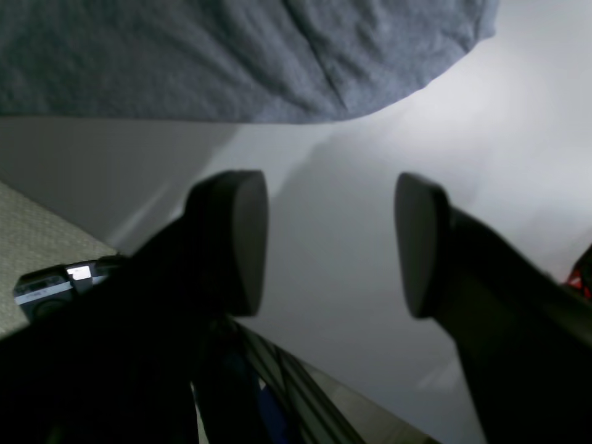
Prompt: Where along the depth axis is the T-shirt located at (x=181, y=56), counting from the camera in centimeters? Digits only.
Response: 19.1

Prompt: Distance of the spot at pixel (x=95, y=40) from the lens in centimeters? Digits only.
Response: 17.3

Prompt: Tell me the distance from the camera to the spot at pixel (x=253, y=60). I need it in centimeters. Digits only.
Response: 20.9

Prompt: Compare the spot at pixel (x=259, y=73) with the spot at pixel (x=288, y=286): which one is closer to the camera?
Response: spot at pixel (x=259, y=73)

Prompt: the spot at pixel (x=558, y=127) further than 29 centimeters from cam
Response: yes

Prompt: Find the depth of the spot at pixel (x=398, y=39). I need it in centimeters. Digits only.
Response: 25.5

Prompt: Could you tell me how far apart the spot at pixel (x=288, y=286) and the T-shirt located at (x=181, y=56) really are in centimeters? Digits only.
Response: 17.3

Prompt: i need the depth for the spot at pixel (x=298, y=142)
I need it in centimeters. Digits only.
Response: 24.1

